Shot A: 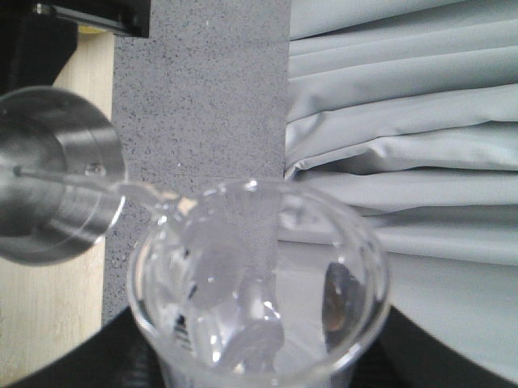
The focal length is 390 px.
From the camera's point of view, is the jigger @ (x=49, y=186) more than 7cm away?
yes

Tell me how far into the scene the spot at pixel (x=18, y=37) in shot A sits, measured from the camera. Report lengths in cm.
12.3cm

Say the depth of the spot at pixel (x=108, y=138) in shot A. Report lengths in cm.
12.0cm

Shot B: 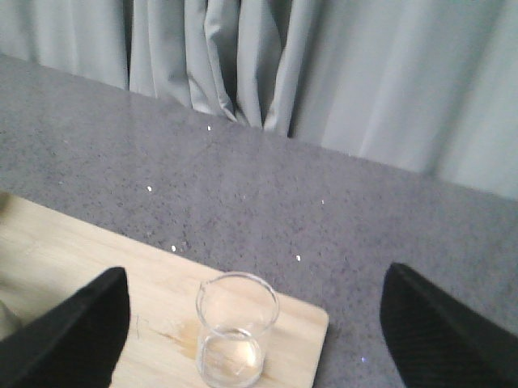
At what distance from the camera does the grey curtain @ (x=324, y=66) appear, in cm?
57.4cm

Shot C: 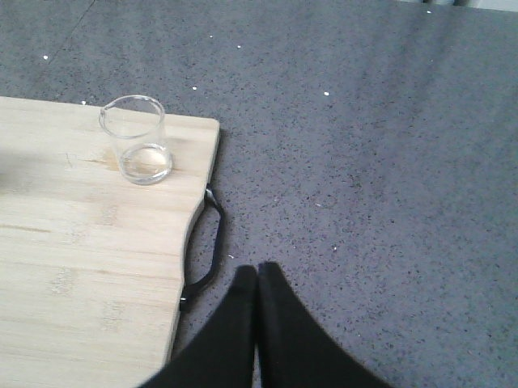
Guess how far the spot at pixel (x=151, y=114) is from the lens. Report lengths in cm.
33.7cm

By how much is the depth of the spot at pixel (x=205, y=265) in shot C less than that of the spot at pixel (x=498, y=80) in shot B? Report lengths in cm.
18.2cm

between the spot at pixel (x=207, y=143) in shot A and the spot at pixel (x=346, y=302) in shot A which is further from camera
the spot at pixel (x=207, y=143) in shot A

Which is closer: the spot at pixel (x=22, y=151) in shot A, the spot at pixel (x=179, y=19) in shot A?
the spot at pixel (x=22, y=151) in shot A

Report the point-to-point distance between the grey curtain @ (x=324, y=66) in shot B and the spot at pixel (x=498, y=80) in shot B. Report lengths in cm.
22.2cm

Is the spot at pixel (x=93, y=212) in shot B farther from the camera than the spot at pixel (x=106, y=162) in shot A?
yes

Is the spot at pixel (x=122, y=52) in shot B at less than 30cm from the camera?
no

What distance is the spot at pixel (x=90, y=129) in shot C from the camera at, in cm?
37.9cm

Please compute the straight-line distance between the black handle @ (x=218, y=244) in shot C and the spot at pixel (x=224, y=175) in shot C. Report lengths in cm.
8.2cm

